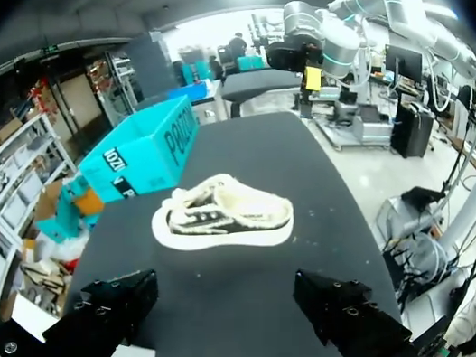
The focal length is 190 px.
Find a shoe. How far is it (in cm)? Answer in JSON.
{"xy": [222, 211], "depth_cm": 26.9}
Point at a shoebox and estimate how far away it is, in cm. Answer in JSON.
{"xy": [142, 156], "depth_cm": 42.2}
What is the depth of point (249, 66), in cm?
224.1
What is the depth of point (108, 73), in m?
2.444
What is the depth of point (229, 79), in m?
1.710
